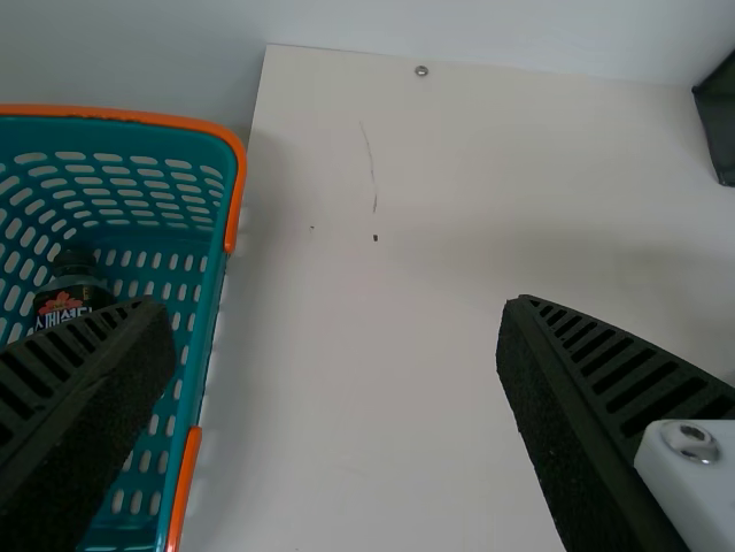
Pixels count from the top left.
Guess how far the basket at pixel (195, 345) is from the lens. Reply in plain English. The basket at pixel (195, 345) lies at roughly 32.0 centimeters from the camera.
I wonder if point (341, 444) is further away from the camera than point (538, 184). no
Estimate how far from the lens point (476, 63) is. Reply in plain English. The depth of point (476, 63) is 49.5 centimeters.
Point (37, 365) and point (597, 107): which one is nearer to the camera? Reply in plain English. Between point (37, 365) and point (597, 107), the lens is nearest to point (37, 365).
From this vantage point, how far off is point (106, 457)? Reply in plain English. Point (106, 457) has a depth from the camera of 8.3 centimeters.
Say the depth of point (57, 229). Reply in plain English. The scene depth at point (57, 229) is 48.5 centimeters.
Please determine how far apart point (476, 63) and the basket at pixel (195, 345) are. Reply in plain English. Point (476, 63) and the basket at pixel (195, 345) are 41.1 centimeters apart.
